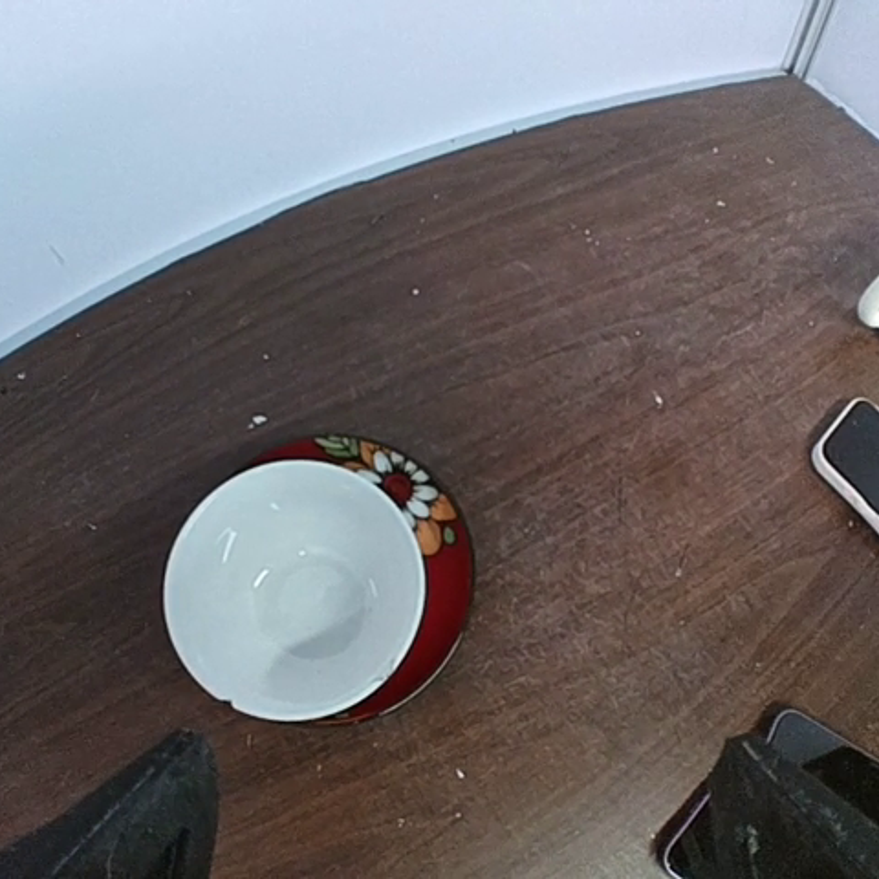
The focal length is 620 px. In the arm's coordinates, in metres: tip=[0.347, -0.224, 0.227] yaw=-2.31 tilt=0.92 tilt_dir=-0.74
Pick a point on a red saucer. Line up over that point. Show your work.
Red saucer: pixel (429, 511)
Where the gripper would land: (463, 769)
Error right in the image ≈ -0.019 m
Error up in the image ≈ 0.134 m
Image right, in the arm's axes = (cos(yaw), sin(yaw)) = (cos(-2.31), sin(-2.31)) = (-0.674, -0.739)
Image up, in the arm's axes = (-sin(yaw), cos(yaw)) = (0.739, -0.674)
Move = error right × image right + error up × image up = -0.019 × (-0.674, -0.739) + 0.134 × (0.739, -0.674) = (0.112, -0.076) m
Target = tip + move = (0.347, -0.224) + (0.112, -0.076) = (0.459, -0.300) m
Distance to move = √(0.112² + (-0.076)²) = 0.135 m
Lined up before the move (within 0.02 m)? 0.135 ≥ 0.02, so no
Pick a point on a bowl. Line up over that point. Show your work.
Bowl: pixel (293, 594)
Where the gripper would land: (463, 769)
Error right in the image ≈ -0.085 m
Error up in the image ≈ 0.083 m
Image right, in the arm's axes = (cos(yaw), sin(yaw)) = (cos(-2.31), sin(-2.31)) = (-0.674, -0.739)
Image up, in the arm's axes = (-sin(yaw), cos(yaw)) = (0.739, -0.674)
Move = error right × image right + error up × image up = -0.085 × (-0.674, -0.739) + 0.083 × (0.739, -0.674) = (0.119, 0.007) m
Target = tip + move = (0.347, -0.224) + (0.119, 0.007) = (0.466, -0.217) m
Distance to move = √(0.119² + 0.007²) = 0.119 m
Lined up before the move (within 0.02 m)? 0.119 ≥ 0.02, so no
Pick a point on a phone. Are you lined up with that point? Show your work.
Phone: pixel (865, 456)
Where the gripper would land: (463, 769)
Error right in the image ≈ 0.265 m
Error up in the image ≈ 0.173 m
Image right, in the arm's axes = (cos(yaw), sin(yaw)) = (cos(-2.31), sin(-2.31)) = (-0.674, -0.739)
Image up, in the arm's axes = (-sin(yaw), cos(yaw)) = (0.739, -0.674)
Move = error right × image right + error up × image up = 0.265 × (-0.674, -0.739) + 0.173 × (0.739, -0.674) = (-0.051, -0.312) m
Target = tip + move = (0.347, -0.224) + (-0.051, -0.312) = (0.296, -0.536) m
Distance to move = √((-0.051)² + (-0.312)²) = 0.316 m
Lined up (within 0.02 m)? 0.316 ≥ 0.02, so no
